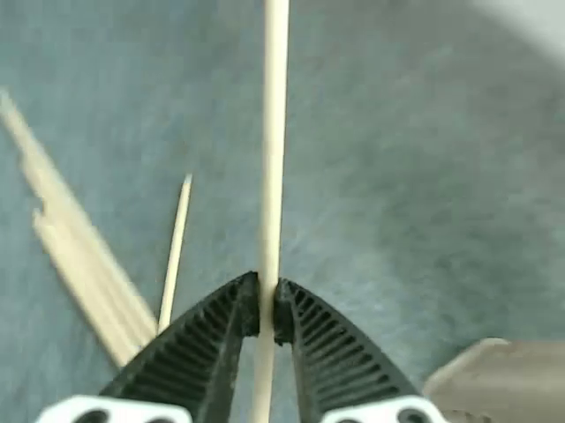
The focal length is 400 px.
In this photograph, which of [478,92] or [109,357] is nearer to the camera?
[109,357]

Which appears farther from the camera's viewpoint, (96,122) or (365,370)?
(96,122)

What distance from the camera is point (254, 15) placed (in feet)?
1.192

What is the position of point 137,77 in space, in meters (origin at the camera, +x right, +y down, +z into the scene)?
(-0.112, -0.103, 0.320)

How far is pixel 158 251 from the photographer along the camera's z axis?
26.7 cm

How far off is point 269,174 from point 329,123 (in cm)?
21.9

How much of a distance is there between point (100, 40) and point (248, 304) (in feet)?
0.988

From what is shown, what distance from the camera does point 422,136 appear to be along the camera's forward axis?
1.098 ft

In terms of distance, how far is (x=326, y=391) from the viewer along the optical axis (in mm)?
83

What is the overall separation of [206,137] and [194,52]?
0.274 ft

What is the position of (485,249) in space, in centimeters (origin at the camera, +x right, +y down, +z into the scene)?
(15.4, 3.2, 30.3)

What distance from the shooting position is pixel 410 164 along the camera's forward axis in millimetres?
321

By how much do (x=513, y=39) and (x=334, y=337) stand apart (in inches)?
16.35

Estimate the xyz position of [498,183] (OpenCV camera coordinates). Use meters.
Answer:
(0.177, -0.019, 0.327)

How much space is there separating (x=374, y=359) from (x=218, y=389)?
35 millimetres

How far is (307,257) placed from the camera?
0.280m

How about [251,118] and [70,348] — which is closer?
[70,348]

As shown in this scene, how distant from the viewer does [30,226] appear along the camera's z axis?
0.854ft

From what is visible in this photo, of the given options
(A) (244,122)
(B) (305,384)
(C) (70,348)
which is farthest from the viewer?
(A) (244,122)

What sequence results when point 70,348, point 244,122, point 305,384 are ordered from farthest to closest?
point 244,122 → point 70,348 → point 305,384

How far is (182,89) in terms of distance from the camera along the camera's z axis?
0.321 metres

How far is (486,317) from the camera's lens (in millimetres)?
282

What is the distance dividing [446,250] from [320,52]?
199 mm
